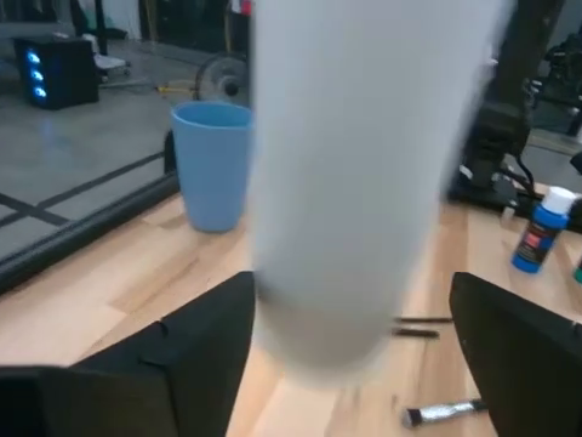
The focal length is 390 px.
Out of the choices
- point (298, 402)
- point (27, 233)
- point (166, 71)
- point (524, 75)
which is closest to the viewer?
point (298, 402)

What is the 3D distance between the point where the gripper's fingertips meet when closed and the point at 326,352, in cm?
2.0

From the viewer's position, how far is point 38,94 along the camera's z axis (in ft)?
10.373

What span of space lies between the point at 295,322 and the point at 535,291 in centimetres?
40.1

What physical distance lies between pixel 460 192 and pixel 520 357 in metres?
0.546

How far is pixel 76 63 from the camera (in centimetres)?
322.5

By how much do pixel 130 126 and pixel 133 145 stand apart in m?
0.378

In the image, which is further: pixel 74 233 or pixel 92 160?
pixel 92 160

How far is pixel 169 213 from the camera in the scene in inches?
18.16

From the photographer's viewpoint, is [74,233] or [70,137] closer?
[74,233]

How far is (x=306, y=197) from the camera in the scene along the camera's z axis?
8.8 cm

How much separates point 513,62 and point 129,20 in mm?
5031

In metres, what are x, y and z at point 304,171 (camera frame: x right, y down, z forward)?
(0.003, -0.010, 0.086)

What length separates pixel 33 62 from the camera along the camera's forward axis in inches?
119.92

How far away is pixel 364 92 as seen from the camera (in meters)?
0.074

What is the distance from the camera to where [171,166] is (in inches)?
23.91

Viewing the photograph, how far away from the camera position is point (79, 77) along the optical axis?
3.283 metres

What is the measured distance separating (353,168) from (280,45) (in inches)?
1.11

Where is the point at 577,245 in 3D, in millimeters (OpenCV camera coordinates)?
(394, 37, 504)

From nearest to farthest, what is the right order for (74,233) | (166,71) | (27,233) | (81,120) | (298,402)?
(298,402) < (74,233) < (27,233) < (81,120) < (166,71)

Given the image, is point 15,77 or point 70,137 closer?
point 70,137

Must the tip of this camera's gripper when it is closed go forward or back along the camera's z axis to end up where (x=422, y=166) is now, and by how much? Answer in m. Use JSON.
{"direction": "back", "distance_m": 0.024}

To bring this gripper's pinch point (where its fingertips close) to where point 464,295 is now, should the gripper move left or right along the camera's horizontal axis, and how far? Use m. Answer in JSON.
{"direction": "right", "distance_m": 0.024}

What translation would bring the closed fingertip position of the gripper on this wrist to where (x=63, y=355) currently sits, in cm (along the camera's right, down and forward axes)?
(-17.6, 7.4, 17.5)

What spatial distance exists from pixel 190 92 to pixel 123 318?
3.995 m

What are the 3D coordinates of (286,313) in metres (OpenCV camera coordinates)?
(-0.001, 0.026, 0.106)

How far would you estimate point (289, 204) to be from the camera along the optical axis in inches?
3.60
